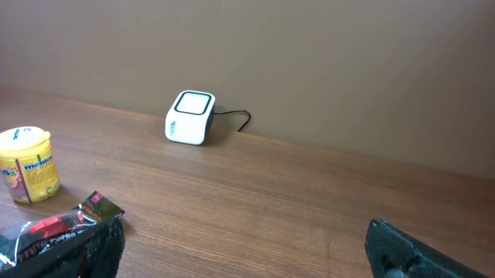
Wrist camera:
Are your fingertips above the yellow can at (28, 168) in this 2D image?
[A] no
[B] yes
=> [A]
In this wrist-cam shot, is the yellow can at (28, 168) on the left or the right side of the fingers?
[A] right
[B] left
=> [B]
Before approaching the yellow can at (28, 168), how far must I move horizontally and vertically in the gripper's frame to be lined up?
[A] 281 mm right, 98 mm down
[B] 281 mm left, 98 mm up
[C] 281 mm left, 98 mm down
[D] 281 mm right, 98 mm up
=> [C]
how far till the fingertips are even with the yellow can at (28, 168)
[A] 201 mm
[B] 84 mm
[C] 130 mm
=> [A]
